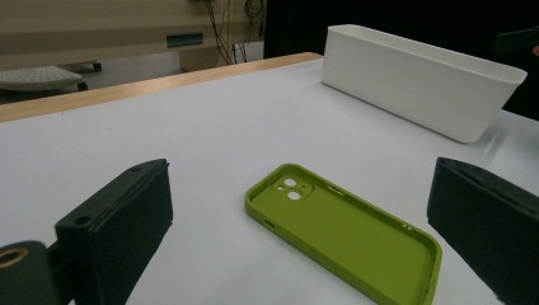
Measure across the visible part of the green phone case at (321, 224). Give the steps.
Real size: about 15.5 cm
Edges: (252, 188), (435, 285)
Size in pixels = sqrt((435 - 252)^2 + (285 - 188)^2) = 207 px
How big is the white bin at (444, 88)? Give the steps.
Real size: about 25.8 cm
Edges: (323, 60), (500, 108)
Size in pixels = sqrt((500 - 323)^2 + (108 - 60)^2) = 183 px
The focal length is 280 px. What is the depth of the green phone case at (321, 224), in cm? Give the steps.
Depth = focal length * real size / size in pixels = 280 * 15.5 / 207 = 21.0 cm
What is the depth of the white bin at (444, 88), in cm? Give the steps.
Depth = focal length * real size / size in pixels = 280 * 25.8 / 183 = 39.5 cm
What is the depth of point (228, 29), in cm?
162.0
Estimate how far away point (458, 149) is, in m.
0.367
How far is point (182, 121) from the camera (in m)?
0.346
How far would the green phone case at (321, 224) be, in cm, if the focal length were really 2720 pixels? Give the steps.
Depth = focal length * real size / size in pixels = 2720 * 15.5 / 207 = 203.7 cm
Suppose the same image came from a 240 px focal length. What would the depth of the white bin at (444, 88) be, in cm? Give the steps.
Depth = focal length * real size / size in pixels = 240 * 25.8 / 183 = 33.8 cm
